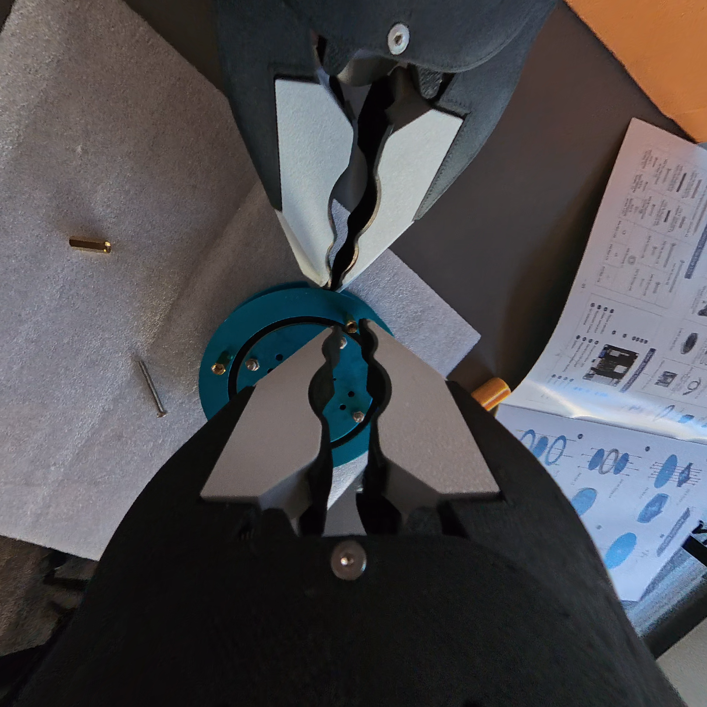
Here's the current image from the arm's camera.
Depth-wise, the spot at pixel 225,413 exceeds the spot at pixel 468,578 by 0.037 metres.
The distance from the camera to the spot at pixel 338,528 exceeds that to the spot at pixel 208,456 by 0.185 metres.
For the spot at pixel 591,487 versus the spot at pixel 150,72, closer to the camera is the spot at pixel 150,72.
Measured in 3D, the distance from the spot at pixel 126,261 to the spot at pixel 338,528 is 0.250 metres.
